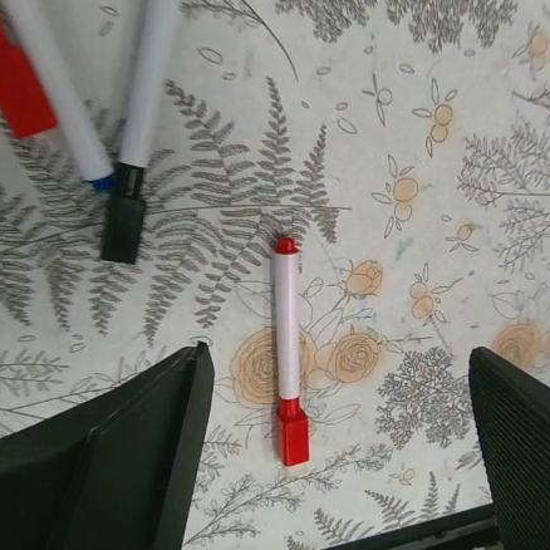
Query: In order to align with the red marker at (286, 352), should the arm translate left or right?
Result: left
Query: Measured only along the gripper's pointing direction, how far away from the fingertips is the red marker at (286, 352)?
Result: 4.6cm
